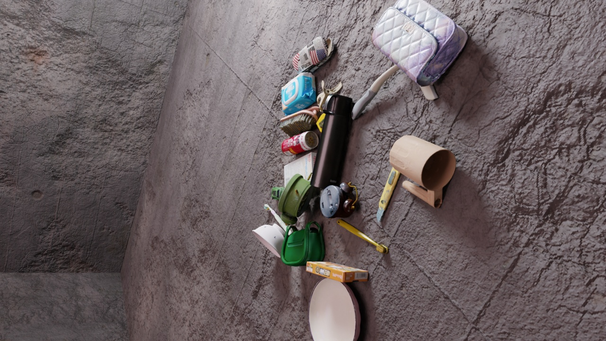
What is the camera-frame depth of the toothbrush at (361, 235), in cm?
103.2
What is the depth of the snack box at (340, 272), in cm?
104.6
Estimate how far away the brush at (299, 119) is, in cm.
129.1
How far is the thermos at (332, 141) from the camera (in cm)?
112.6
